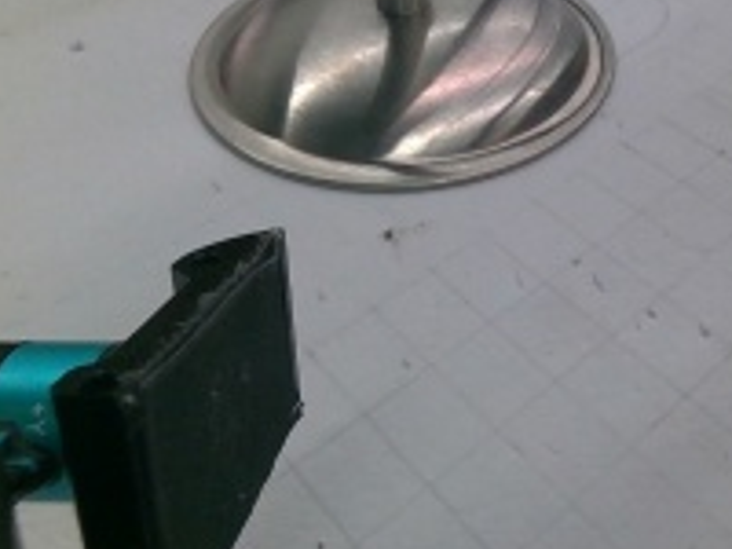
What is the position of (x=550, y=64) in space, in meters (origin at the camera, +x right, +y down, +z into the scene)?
(0.064, -0.073, 0.264)

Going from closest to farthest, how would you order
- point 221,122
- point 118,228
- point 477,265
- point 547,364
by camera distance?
point 547,364 < point 477,265 < point 118,228 < point 221,122

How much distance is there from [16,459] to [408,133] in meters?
0.18

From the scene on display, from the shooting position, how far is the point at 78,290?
8.82 inches

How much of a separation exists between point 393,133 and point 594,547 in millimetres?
139

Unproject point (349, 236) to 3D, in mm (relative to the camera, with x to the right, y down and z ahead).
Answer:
(-4, -11, 226)

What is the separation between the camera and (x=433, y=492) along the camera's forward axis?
17.2 centimetres

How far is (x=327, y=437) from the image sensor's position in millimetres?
184

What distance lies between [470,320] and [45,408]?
0.13 meters

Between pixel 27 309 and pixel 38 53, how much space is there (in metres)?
0.12

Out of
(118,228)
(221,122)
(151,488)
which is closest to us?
(151,488)

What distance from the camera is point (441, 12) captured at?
0.29 meters

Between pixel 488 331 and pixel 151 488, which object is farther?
pixel 488 331

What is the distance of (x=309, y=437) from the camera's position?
0.18 m

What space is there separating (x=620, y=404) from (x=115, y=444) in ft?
0.45

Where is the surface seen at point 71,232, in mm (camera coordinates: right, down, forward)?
(-81, -12, 240)

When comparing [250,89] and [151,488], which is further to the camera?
[250,89]

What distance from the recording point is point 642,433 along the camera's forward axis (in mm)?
174

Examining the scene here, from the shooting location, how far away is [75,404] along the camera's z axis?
2.76 inches

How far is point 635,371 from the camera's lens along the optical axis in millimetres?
185

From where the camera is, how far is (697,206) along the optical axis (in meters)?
0.22

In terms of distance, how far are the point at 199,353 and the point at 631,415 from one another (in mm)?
126

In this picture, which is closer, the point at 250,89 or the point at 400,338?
the point at 400,338
